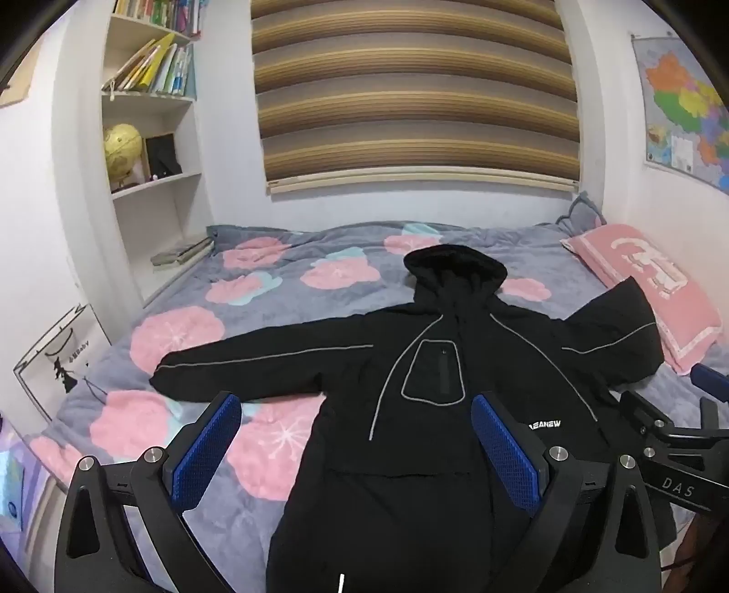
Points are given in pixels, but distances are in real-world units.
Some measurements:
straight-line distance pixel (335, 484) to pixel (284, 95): 48 inches
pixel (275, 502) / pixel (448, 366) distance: 14 inches
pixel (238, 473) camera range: 13 inches
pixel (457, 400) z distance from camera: 16 inches
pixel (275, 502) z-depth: 12 inches
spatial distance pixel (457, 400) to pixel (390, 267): 21 inches
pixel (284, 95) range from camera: 33 inches
